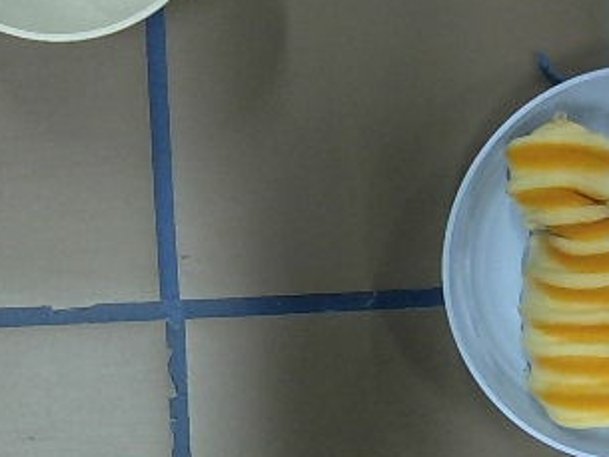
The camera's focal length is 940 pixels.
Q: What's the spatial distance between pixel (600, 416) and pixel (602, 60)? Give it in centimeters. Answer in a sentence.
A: Measured point to point, pixel (600, 416) and pixel (602, 60) are 17.7 centimeters apart.
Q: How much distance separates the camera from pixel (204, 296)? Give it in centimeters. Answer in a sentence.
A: The z-distance from the camera to pixel (204, 296) is 47.8 centimeters.
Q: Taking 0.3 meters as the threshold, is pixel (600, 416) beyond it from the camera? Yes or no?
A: yes
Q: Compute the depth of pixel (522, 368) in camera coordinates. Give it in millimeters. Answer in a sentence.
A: Pixel (522, 368) lies at roughly 487 millimeters from the camera.
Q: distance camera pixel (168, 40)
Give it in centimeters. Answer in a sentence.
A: The camera sees pixel (168, 40) at a depth of 46.3 centimeters.
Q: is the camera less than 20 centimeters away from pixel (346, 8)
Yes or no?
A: no
